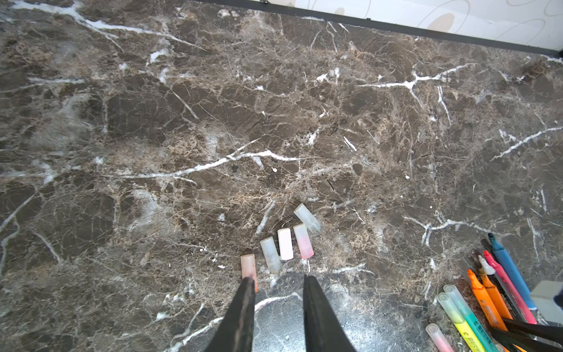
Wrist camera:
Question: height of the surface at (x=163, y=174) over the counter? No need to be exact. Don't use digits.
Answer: Zero centimetres

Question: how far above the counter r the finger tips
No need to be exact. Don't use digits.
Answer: Fourteen centimetres

